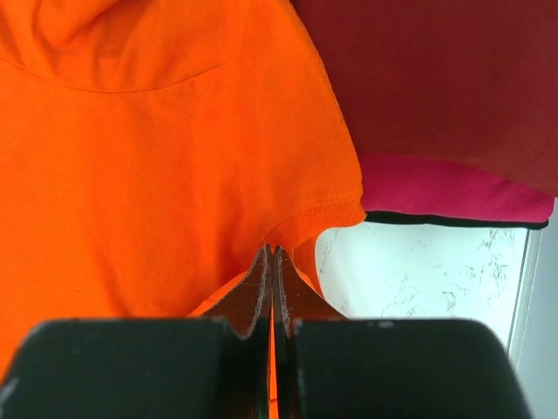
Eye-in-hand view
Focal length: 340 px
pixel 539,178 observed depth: 23.3 cm
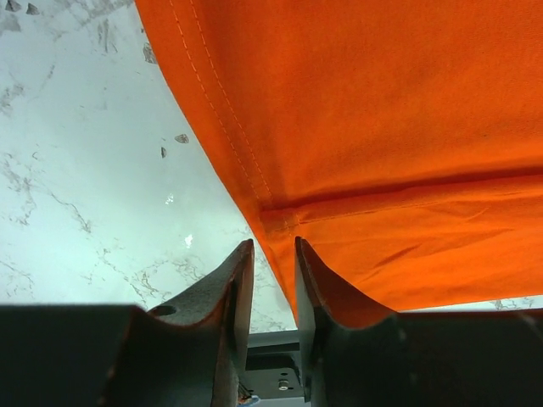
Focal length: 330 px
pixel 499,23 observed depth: 10.4 cm
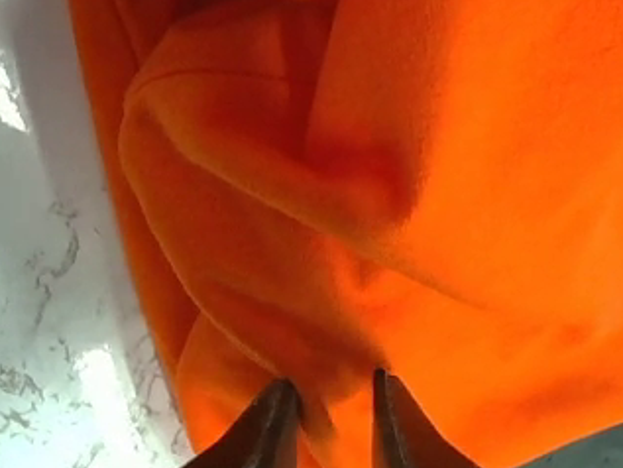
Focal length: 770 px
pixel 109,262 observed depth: 15.5 cm
